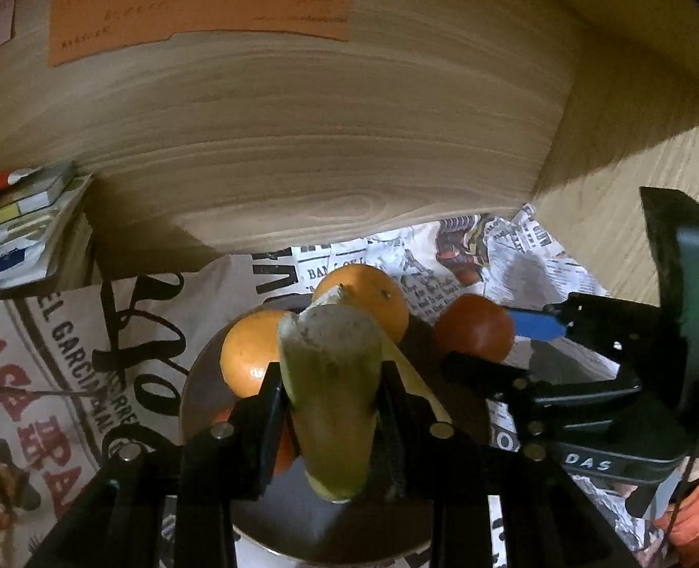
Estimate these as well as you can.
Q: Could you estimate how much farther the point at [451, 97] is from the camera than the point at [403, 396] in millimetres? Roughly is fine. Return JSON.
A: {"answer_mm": 148}
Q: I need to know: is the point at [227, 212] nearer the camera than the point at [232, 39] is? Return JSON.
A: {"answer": false}
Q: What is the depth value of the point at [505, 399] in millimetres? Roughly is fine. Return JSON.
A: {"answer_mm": 128}
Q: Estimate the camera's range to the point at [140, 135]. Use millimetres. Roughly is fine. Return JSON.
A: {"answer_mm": 159}
